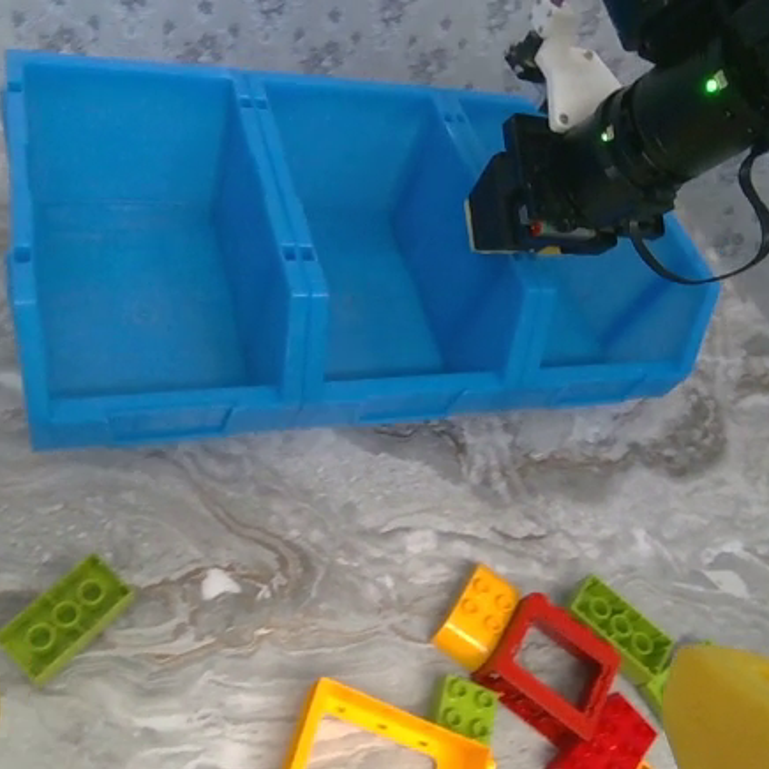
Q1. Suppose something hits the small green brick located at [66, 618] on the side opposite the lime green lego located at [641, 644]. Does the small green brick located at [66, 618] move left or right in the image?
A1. Right.

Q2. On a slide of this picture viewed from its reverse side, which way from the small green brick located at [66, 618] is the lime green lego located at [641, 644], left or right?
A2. Left.

